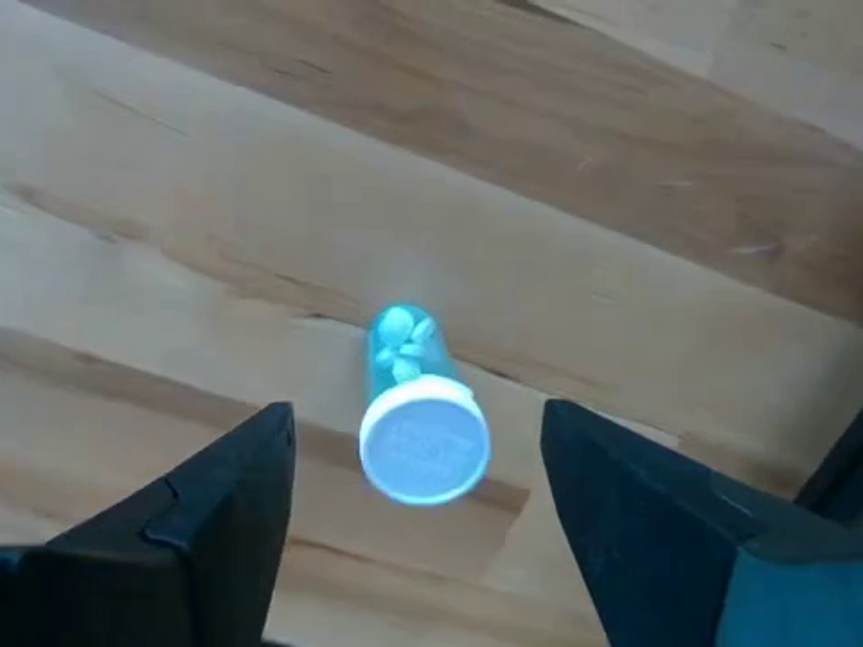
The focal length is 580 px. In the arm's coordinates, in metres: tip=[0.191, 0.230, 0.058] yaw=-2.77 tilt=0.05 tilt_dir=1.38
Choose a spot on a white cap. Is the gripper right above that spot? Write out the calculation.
White cap: at (439, 430)
Where the gripper would land: (426, 407)
Offset right in the picture ≈ 0.004 m
Offset up in the picture ≈ -0.005 m
Picture right, in the arm's axes = (cos(yaw), sin(yaw)) = (cos(-2.77), sin(-2.77)) = (-0.932, -0.363)
Picture up, in the arm's axes = (-sin(yaw), cos(yaw)) = (0.363, -0.932)
Move = offset right · picture right + offset up · picture up = 0.004 · (-0.932, -0.363) + (-0.005) · (0.363, -0.932) = (-0.006, 0.003) m
Goal = tip + move = (0.191, 0.230) + (-0.006, 0.003) = (0.185, 0.233) m
Length of the move = √((-0.006)² + 0.003²) = 0.007 m
Lined up (within 0.02 m)? 0.007 < 0.02, so yes
